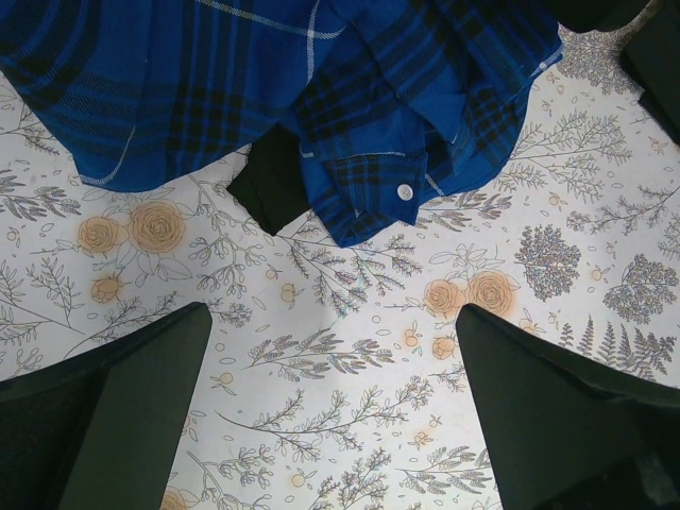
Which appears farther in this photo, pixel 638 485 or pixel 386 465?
pixel 386 465

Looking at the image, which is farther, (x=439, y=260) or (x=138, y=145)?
(x=439, y=260)

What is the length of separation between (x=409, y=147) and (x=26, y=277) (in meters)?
0.28

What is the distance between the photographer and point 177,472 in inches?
11.22

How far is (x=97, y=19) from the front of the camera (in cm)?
12.4

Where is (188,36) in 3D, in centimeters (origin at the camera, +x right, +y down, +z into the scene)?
(-7.7, -11.3, 20.6)

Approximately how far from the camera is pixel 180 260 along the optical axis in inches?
11.81

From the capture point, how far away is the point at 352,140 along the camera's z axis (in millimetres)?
243

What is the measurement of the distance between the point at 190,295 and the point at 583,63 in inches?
15.40

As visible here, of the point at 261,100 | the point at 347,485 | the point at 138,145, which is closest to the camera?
the point at 138,145

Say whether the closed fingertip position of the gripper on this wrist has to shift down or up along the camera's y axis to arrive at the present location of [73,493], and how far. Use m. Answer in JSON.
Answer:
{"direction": "down", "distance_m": 0.025}

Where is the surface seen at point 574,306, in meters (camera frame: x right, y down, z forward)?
(0.193, 0.038, 0.340)

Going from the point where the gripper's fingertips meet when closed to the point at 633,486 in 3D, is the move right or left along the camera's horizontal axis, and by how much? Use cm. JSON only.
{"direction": "right", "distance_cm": 5.0}

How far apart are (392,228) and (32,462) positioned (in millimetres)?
281

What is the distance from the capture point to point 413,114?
9.17 inches

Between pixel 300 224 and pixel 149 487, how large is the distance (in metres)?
0.23

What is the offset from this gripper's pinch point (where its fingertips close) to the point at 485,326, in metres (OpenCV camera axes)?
(0.047, 0.001, -0.026)

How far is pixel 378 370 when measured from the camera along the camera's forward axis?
31.2cm

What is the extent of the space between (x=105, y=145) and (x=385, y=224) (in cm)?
19.7

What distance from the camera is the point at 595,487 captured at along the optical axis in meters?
0.07

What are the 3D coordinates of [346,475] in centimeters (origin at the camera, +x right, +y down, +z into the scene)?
(0.3, 15.7, 30.0)

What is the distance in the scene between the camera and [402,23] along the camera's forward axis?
19.7 cm

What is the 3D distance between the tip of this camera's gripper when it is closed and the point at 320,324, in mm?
163

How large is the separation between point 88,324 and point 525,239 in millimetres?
340

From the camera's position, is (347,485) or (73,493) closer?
(73,493)

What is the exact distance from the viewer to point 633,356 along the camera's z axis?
34.3 centimetres

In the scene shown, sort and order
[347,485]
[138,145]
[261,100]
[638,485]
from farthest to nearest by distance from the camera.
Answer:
[347,485] → [261,100] → [138,145] → [638,485]
